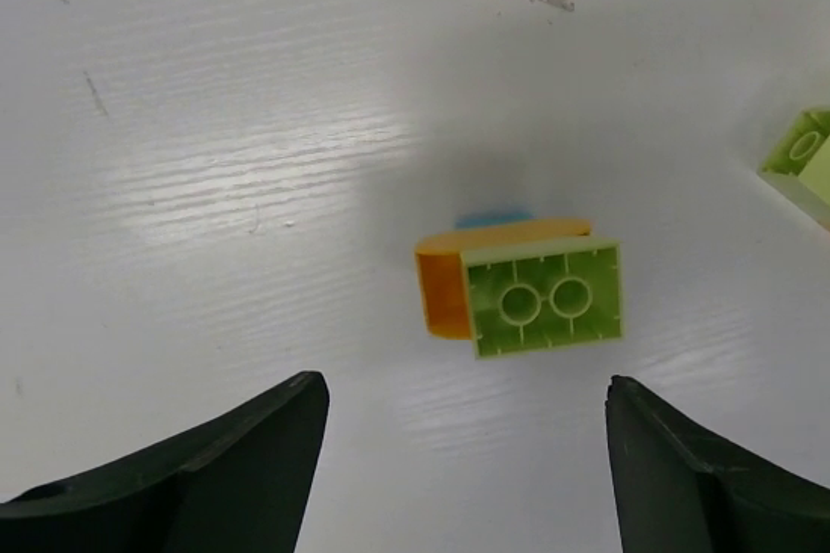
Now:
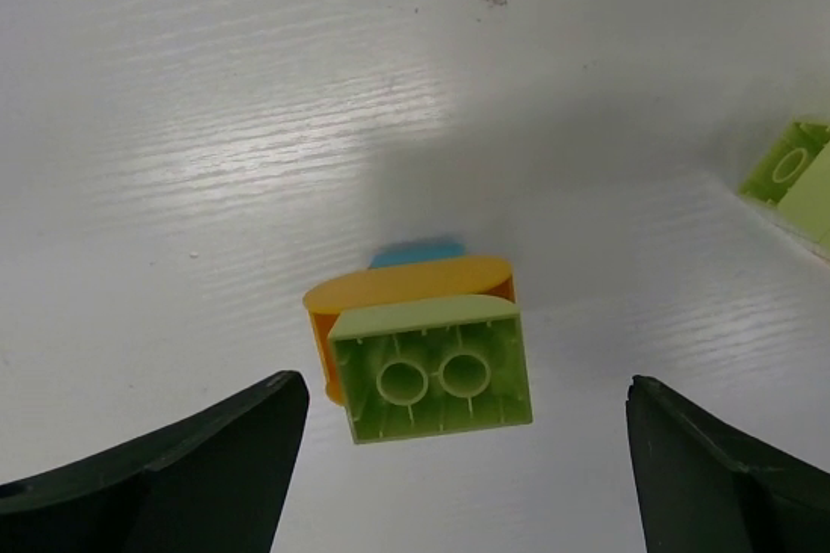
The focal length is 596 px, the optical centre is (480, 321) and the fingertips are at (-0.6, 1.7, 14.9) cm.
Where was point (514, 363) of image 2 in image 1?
[612, 287]
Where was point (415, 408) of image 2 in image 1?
[525, 329]
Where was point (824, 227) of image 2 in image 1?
out of view
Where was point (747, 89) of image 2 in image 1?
[766, 85]
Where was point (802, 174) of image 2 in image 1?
[816, 151]
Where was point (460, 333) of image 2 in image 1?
[567, 262]
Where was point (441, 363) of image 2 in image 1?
[552, 289]
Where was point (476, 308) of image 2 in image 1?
[582, 241]
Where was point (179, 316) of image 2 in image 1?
[271, 280]
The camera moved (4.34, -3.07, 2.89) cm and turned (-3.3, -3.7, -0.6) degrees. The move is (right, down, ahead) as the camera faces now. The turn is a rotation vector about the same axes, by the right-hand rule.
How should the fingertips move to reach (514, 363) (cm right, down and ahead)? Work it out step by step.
Match in image 1: (612, 287)
Lens distortion: small
With the camera's turn undone = (612, 287) rotated by (3.3, 3.7, 0.6) degrees = (654, 253)
Shift in x = 654 - 514 = 140 px
Pixels from centre = 654 - 480 = 174 px
Depth = (focal length * move right - pixels from centre * move ahead) / shift = (596 * 4.34 - 174 * 2.89) / 140 = (2586.64 - 502.86) / 140 = 2083.78 / 140 = 14.9 cm
Right of the camera = (x - centre x) * depth / focal length = (514 - 480) * 14.9 / 596 = 0.9 cm
Down from the camera = (y - centre y) * depth / focal length = (363 - 321) * 14.9 / 596 = 1.1 cm
From the fingertips = (right, down, depth) - fingertips = (0.9, 1.1, 14.9) - (-0.6, 1.7, 14.9) = (1.5, -0.6, 0.0) cm
Between the fingers? yes
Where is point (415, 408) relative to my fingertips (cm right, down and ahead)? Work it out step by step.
Match in image 1: (525, 329)
Lens distortion: small
With the camera's turn undone = (525, 329) rotated by (3.3, 3.7, 0.6) degrees = (564, 295)
Shift in x = 564 - 415 = 149 px
Pixels from centre = 564 - 480 = 84 px
Depth = (focal length * move right - pixels from centre * move ahead) / shift = (596 * 4.34 - 84 * 2.89) / 149 = (2586.64 - 242.76) / 149 = 2343.88 / 149 = 15.7 cm
Right of the camera = (x - centre x) * depth / focal length = (415 - 480) * 15.7 / 596 = -1.7 cm
Down from the camera = (y - centre y) * depth / focal length = (408 - 321) * 15.7 / 596 = 2.3 cm
From the fingertips = (right, down, depth) - fingertips = (-1.7, 2.3, 15.7) - (-0.6, 1.7, 14.9) = (-1.1, 0.6, 0.8) cm
Between the fingers? maybe
